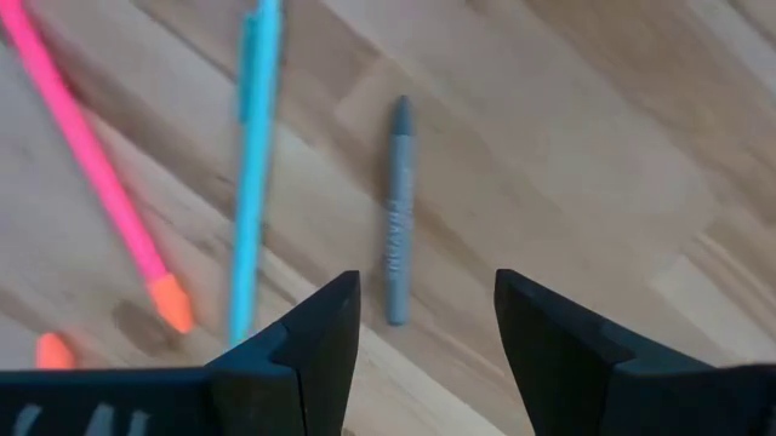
Gripper needs to go left or right to reach the teal pen near column 252, row 170?
Hmm, left.
Gripper needs to face the grey crayon near column 397, row 207. What's the shift across and up/down?
Shift 1.0 cm to the left and 0.6 cm up.
how far is the pink pencil near column 97, row 170 in front of gripper along the direction its pointing
About 5.4 cm.
Which way must you shift to be aligned with the pink pencil near column 97, row 170: left or right?
Left for the pink pencil near column 97, row 170.
